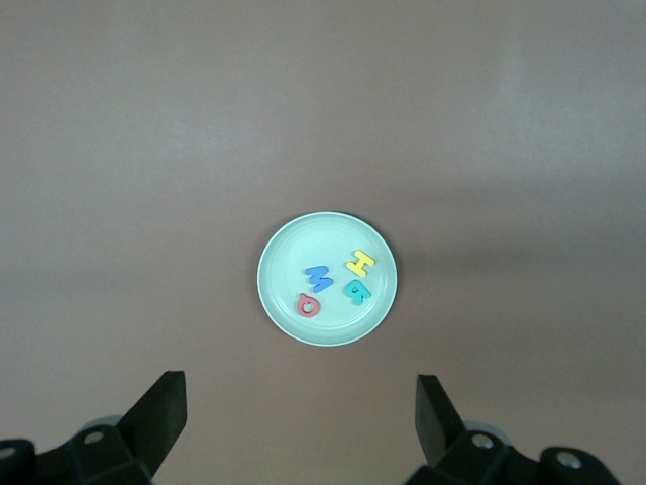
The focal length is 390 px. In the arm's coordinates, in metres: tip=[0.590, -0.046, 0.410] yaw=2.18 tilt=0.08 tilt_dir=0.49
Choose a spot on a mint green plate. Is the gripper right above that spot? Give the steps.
Mint green plate: pixel (317, 239)
Going straight down, the gripper lands at: (321, 242)
Offset right in the image ≈ -0.007 m
Offset up in the image ≈ 0.005 m
Image right, in the arm's axes = (cos(yaw), sin(yaw)) = (cos(2.18), sin(2.18)) = (-0.572, 0.820)
Image up, in the arm's axes = (-sin(yaw), cos(yaw)) = (-0.820, -0.572)
Move = offset right * image right + offset up * image up = -0.007 * (-0.572, 0.820) + 0.005 * (-0.820, -0.572) = (0.000, -0.009) m
New position = tip + move = (0.590, -0.046) + (0.000, -0.009) = (0.590, -0.055) m
Distance to move = sqrt(0.000^2 + (-0.009)^2) = 0.009 m
Lined up (within 0.02 m)? 0.009 < 0.02, so yes
